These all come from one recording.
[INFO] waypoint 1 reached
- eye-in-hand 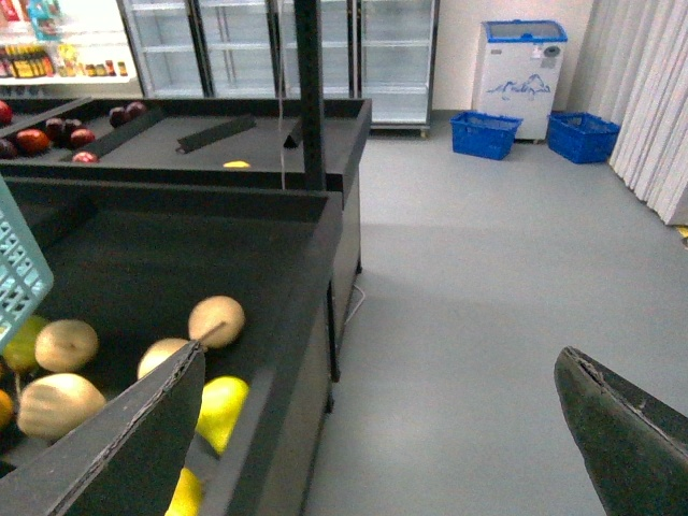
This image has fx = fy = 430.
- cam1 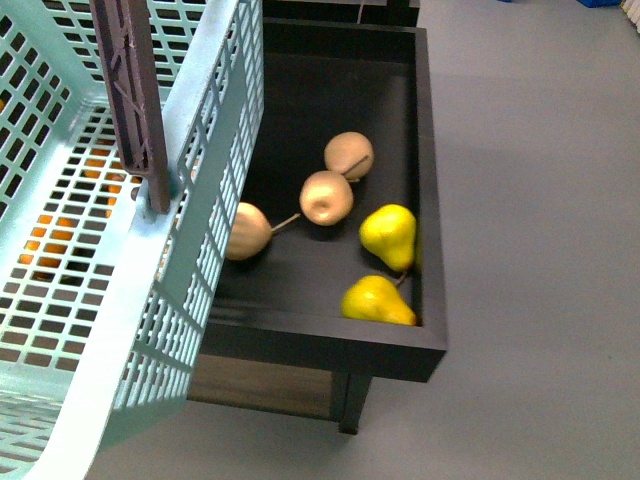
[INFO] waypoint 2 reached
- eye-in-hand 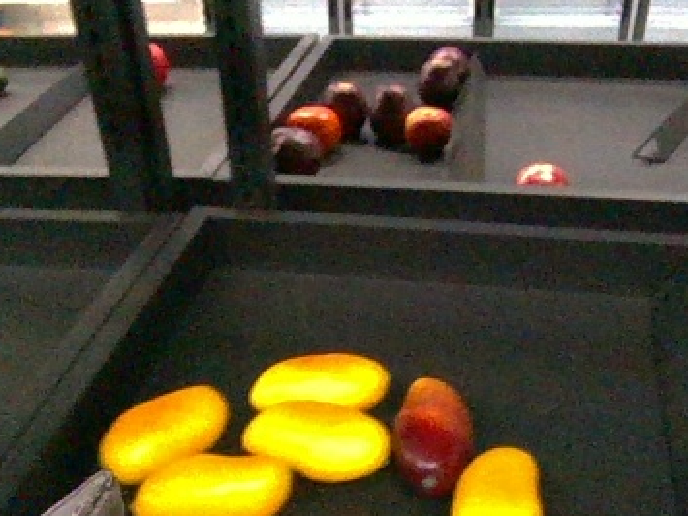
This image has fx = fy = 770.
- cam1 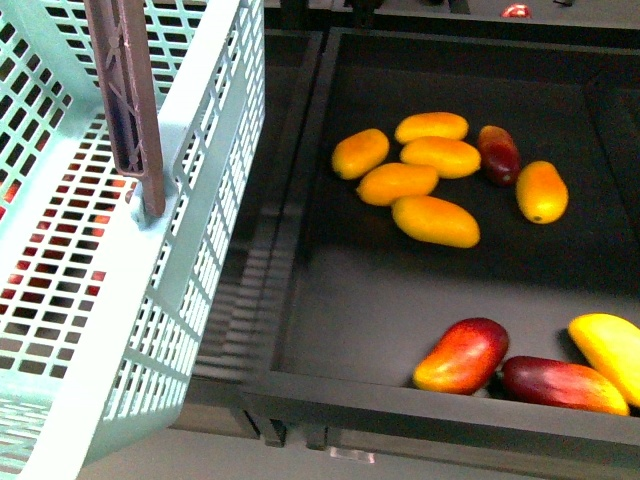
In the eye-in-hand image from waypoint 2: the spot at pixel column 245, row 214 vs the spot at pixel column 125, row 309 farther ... The spot at pixel column 245, row 214
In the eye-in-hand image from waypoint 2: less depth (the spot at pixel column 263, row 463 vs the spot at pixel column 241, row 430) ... The spot at pixel column 263, row 463
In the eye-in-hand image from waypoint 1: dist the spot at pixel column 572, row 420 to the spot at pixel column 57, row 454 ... 98 mm
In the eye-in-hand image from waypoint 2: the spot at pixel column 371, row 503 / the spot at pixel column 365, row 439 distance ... 51 mm
